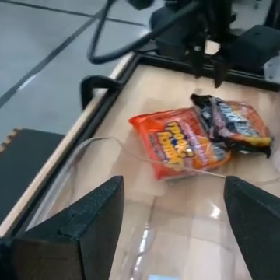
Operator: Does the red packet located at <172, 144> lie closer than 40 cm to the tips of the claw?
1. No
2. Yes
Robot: 2.
